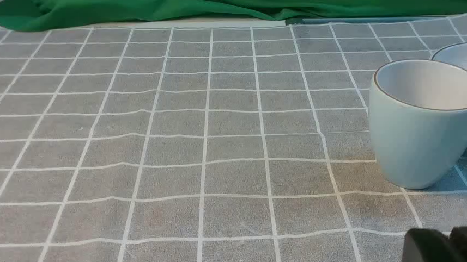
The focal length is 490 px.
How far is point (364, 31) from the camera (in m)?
0.591
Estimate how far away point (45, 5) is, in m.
0.588
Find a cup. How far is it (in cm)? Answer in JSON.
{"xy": [423, 124], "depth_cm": 30.9}
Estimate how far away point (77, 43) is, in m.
0.575
